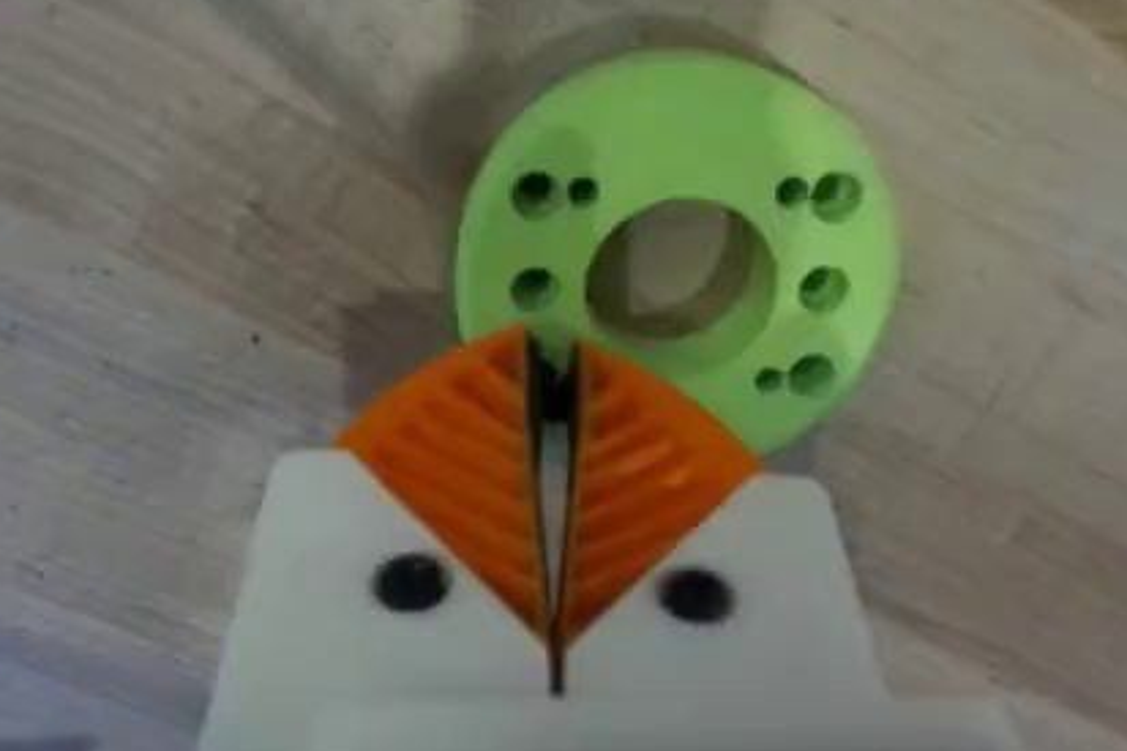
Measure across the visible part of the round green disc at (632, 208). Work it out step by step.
Actual span ≈ 8.5 cm
Edges: (488, 153), (888, 307)
Span in pixels = √((888 − 488)² + (307 − 153)²) = 429 px
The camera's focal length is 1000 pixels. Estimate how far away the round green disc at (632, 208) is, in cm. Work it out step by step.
Depth = focal length × actual span / span in pixels = 1000 × 8.5 / 429 = 19.8 cm
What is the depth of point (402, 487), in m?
0.163
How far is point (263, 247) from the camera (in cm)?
20.7
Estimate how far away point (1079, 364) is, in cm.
23.0
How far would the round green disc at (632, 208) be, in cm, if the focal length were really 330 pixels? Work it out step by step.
Depth = focal length × actual span / span in pixels = 330 × 8.5 / 429 = 6.5 cm
